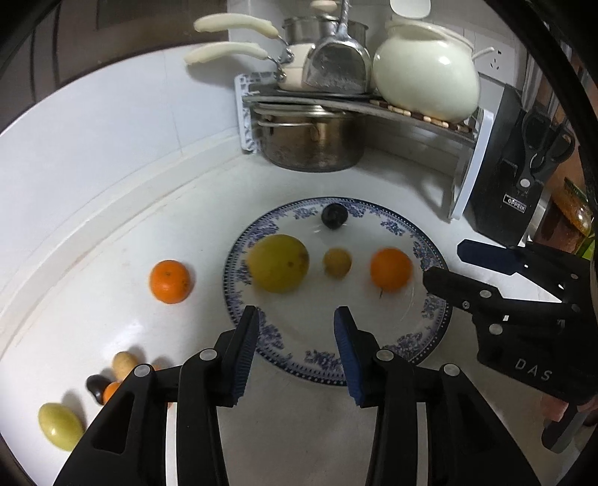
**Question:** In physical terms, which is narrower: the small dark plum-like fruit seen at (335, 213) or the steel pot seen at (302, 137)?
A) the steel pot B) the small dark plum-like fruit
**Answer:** B

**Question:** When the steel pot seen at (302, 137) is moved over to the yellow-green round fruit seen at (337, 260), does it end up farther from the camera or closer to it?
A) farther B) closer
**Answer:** B

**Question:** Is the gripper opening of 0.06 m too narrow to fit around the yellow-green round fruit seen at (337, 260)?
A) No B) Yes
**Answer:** A

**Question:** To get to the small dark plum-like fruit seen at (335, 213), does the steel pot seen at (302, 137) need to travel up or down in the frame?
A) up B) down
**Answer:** B

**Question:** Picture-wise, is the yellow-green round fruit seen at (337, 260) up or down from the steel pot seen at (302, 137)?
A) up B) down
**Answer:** B

